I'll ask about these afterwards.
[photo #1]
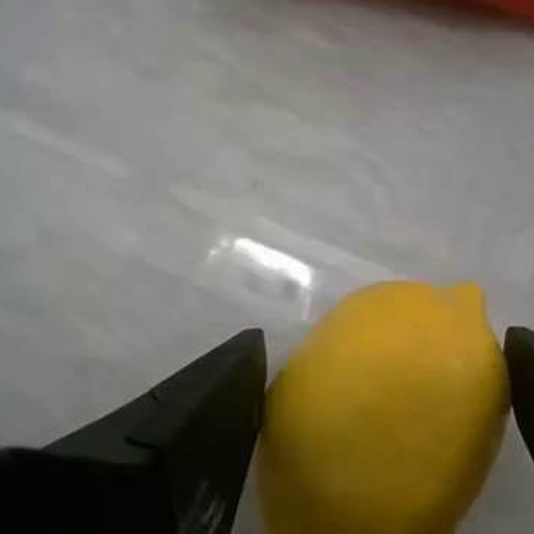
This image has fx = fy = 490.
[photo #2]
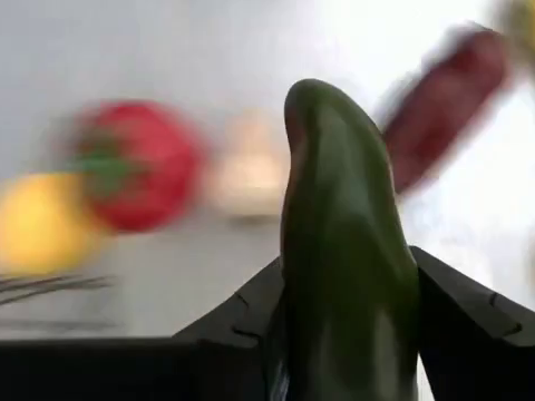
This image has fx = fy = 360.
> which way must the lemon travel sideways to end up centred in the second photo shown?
right
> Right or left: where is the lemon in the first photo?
right
